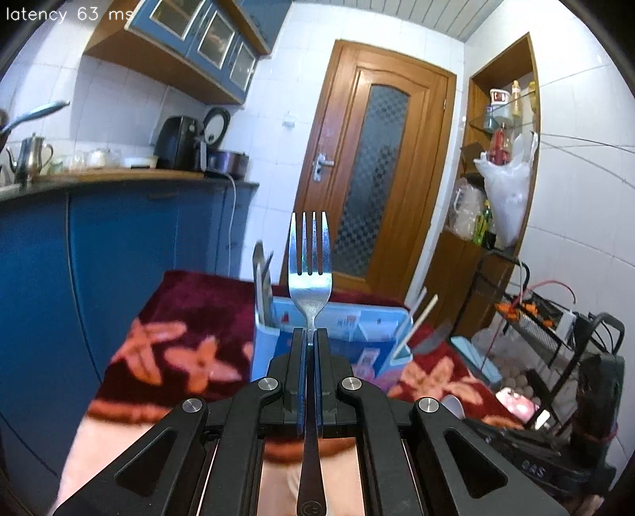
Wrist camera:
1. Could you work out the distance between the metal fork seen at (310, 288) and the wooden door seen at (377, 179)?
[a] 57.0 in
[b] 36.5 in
[a]
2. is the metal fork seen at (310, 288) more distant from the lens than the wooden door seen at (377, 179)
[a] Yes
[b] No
[b]
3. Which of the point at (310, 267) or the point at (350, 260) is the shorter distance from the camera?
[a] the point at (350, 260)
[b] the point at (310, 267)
[b]
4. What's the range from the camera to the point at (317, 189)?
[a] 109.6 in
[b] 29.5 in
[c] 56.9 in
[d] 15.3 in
[c]
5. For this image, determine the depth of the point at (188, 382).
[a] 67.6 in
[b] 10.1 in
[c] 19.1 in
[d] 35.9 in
[b]
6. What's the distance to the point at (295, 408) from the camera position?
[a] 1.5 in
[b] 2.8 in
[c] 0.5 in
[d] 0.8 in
[b]
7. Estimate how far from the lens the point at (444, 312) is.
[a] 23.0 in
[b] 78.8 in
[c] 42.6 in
[c]
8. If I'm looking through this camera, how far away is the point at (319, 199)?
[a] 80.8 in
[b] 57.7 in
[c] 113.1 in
[b]
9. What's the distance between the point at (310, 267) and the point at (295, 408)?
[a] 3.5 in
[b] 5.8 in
[a]
